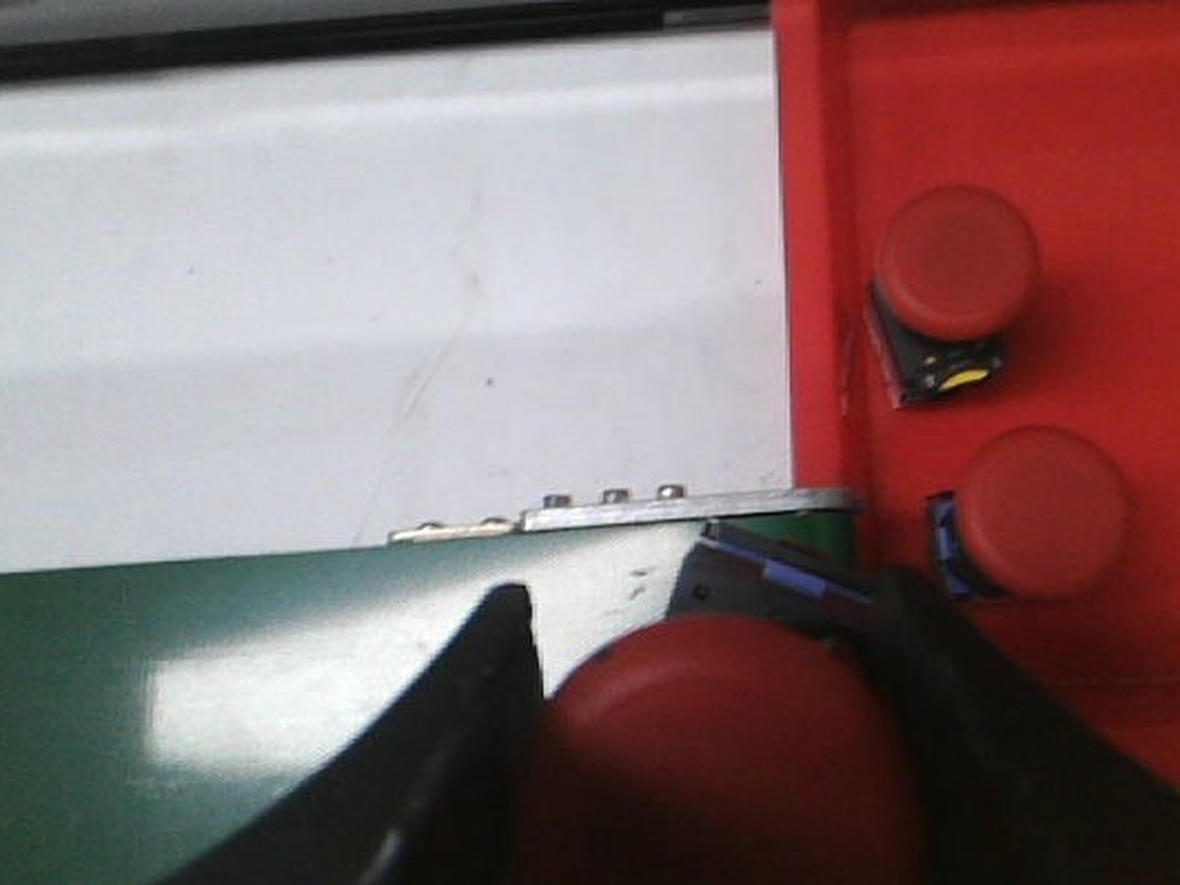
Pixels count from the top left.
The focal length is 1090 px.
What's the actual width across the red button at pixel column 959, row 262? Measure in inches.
~1.5 in.
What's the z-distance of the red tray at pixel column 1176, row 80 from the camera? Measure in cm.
~34.5 cm.
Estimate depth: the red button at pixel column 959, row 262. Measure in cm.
~25.6 cm.
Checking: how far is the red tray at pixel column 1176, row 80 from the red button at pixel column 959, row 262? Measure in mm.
~141 mm.
